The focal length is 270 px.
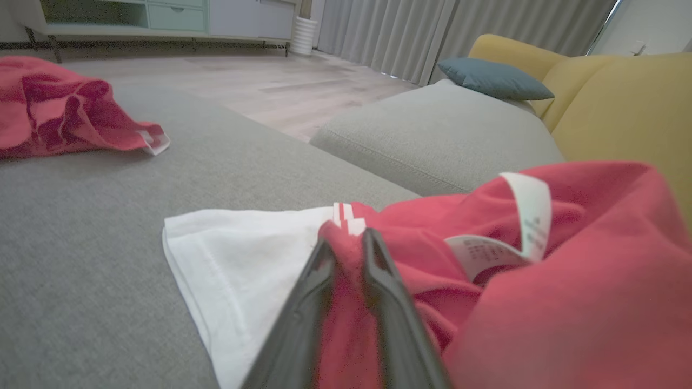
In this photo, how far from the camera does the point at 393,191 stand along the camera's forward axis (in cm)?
28.9

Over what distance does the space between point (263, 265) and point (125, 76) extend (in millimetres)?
1849

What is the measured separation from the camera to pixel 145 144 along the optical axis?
219mm

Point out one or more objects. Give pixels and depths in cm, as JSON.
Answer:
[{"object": "garment", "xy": [567, 216], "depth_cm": 10.3}]

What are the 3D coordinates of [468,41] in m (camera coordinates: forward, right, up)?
(2.904, 1.362, 1.944)

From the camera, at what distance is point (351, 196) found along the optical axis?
0.253 meters

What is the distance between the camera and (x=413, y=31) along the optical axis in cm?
308.8

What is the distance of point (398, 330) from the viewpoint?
0.202 ft

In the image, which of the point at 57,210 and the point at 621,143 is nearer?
the point at 57,210

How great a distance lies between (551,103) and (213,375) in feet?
5.729

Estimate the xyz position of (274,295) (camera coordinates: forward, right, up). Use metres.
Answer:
(0.141, -0.038, -0.042)

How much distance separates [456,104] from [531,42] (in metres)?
2.802

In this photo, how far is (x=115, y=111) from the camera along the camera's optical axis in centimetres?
20.1

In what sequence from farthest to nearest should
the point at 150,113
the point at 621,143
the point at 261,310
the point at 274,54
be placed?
the point at 274,54
the point at 621,143
the point at 150,113
the point at 261,310

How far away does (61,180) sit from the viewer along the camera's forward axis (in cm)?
18.3

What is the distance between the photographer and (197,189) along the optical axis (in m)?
0.205

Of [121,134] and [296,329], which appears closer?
[296,329]

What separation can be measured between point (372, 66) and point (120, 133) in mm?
3832
